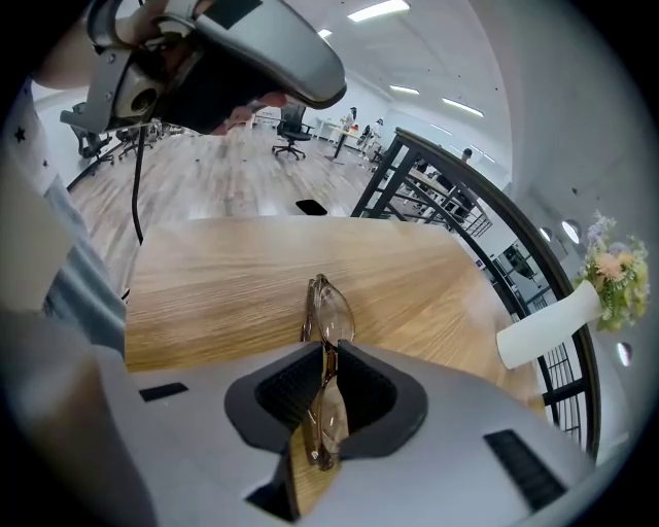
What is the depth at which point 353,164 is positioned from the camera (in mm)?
3821

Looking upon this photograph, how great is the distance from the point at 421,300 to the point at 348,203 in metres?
2.132

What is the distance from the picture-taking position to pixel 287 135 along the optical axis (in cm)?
216.0

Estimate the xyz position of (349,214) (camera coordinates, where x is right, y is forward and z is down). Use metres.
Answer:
(0.250, 1.918, -0.634)

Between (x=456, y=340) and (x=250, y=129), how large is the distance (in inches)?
222.51

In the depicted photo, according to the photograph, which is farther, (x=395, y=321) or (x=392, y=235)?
(x=392, y=235)

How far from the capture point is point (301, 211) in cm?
113.5

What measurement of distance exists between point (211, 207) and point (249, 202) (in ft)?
1.211

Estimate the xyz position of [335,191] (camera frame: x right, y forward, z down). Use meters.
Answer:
(0.078, 2.200, -1.084)

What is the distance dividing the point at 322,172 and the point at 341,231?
2.847 metres

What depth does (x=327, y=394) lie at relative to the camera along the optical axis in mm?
103

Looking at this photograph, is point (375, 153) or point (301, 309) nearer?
point (301, 309)

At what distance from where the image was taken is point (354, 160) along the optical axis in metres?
4.219

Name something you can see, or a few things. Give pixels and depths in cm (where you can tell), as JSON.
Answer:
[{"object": "wooden table", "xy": [216, 294], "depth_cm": 11.3}, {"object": "glasses", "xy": [331, 314]}]

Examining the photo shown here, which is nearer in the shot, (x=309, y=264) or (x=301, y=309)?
(x=301, y=309)

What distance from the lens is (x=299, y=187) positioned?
1908 millimetres

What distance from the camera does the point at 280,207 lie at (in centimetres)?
150.9

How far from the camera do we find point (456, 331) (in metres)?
0.190
